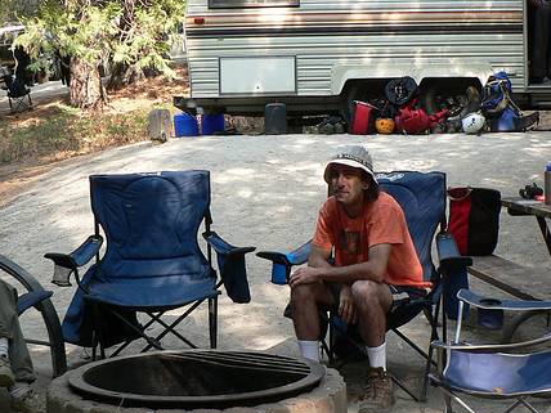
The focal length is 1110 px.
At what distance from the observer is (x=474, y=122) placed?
10128 millimetres

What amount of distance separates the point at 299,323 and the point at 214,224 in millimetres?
3022

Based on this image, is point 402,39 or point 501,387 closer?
point 501,387

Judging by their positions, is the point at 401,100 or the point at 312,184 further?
the point at 401,100

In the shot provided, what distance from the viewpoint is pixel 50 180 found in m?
9.55

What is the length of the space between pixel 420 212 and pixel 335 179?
2.06 feet

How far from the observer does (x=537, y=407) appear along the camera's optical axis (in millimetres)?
4367

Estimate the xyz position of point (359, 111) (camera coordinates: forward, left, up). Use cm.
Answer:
(1078, -82, 92)

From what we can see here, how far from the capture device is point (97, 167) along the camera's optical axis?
9.26m

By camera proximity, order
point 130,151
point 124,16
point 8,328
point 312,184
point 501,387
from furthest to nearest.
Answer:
point 124,16 → point 130,151 → point 312,184 → point 8,328 → point 501,387

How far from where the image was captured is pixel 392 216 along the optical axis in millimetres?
4452

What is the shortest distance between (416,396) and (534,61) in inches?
294

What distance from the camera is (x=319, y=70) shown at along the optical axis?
11.1 meters

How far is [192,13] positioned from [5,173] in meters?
2.78

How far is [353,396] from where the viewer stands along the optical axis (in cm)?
442

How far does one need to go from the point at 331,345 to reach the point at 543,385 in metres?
1.48

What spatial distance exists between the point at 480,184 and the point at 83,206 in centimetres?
285

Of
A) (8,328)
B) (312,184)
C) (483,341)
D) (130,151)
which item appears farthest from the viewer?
(130,151)

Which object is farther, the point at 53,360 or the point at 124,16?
the point at 124,16

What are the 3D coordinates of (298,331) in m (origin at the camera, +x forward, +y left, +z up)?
(4.42, -0.09, -0.50)

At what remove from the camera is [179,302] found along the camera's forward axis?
4748 millimetres

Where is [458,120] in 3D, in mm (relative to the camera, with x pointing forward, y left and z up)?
(10541, -1735, 816)

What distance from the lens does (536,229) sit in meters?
7.23
